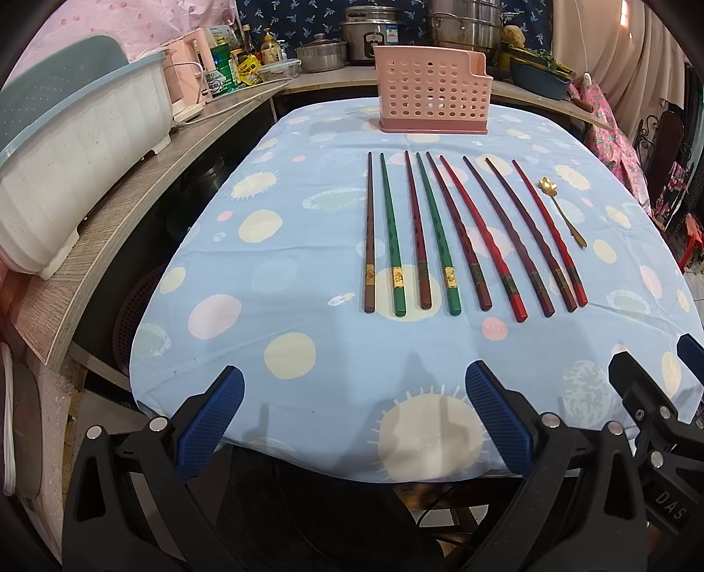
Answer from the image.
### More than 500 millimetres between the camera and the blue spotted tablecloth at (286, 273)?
no

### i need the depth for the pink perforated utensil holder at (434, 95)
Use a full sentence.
The pink perforated utensil holder at (434, 95) has a depth from the camera of 323 millimetres.

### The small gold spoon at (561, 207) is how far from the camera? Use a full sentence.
Relative to the camera, the small gold spoon at (561, 207) sits at a depth of 241 millimetres.

